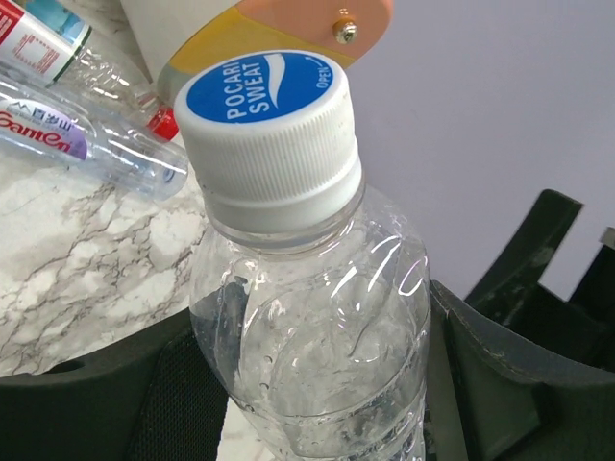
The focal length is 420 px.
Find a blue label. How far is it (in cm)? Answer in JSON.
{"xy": [263, 85], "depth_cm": 7.9}
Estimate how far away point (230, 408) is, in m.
0.404
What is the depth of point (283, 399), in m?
0.098
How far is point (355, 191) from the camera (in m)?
0.089
